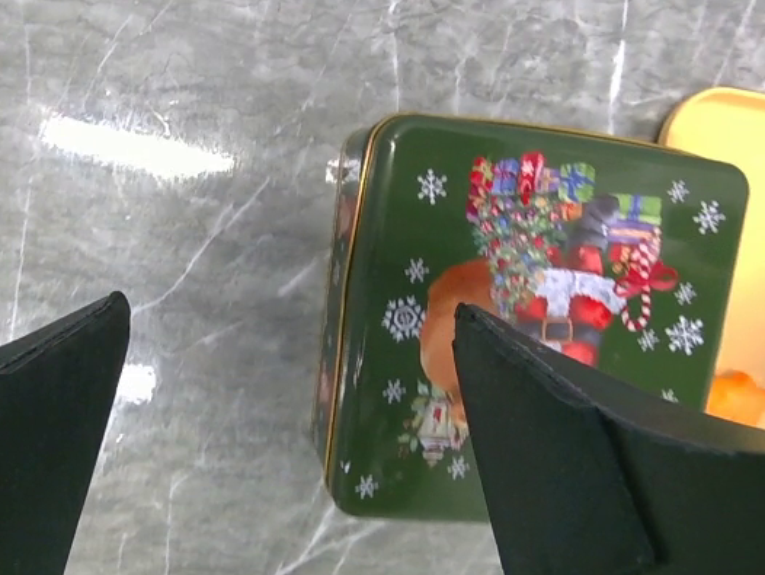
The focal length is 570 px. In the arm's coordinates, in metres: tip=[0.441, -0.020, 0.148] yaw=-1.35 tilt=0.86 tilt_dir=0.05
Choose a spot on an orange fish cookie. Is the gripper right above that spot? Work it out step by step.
Orange fish cookie: at (739, 401)
Going straight down, the gripper lands at: (248, 270)
Offset right in the image ≈ 0.275 m
Offset up in the image ≈ -0.074 m
Image right, in the arm's axes = (cos(yaw), sin(yaw)) = (cos(-1.35), sin(-1.35)) = (0.219, -0.976)
Image up, in the arm's axes = (-sin(yaw), cos(yaw)) = (0.976, 0.219)
Move = offset right × image right + offset up × image up = 0.275 × (0.219, -0.976) + (-0.074) × (0.976, 0.219) = (-0.012, -0.285) m
Goal = tip + move = (0.441, -0.020) + (-0.012, -0.285) = (0.429, -0.305) m
Length of the move = √((-0.012)² + (-0.285)²) = 0.285 m
Lined up (within 0.02 m)? 0.285 ≥ 0.02, so no
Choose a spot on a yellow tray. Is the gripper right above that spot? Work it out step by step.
Yellow tray: at (729, 125)
Going straight down, the gripper lands at: (248, 270)
Offset right in the image ≈ 0.268 m
Offset up in the image ≈ 0.081 m
Image right, in the arm's axes = (cos(yaw), sin(yaw)) = (cos(-1.35), sin(-1.35)) = (0.219, -0.976)
Image up, in the arm's axes = (-sin(yaw), cos(yaw)) = (0.976, 0.219)
Move = offset right × image right + offset up × image up = 0.268 × (0.219, -0.976) + 0.081 × (0.976, 0.219) = (0.138, -0.244) m
Goal = tip + move = (0.441, -0.020) + (0.138, -0.244) = (0.579, -0.264) m
Length of the move = √(0.138² + (-0.244)²) = 0.280 m
Lined up (within 0.02 m)? 0.280 ≥ 0.02, so no
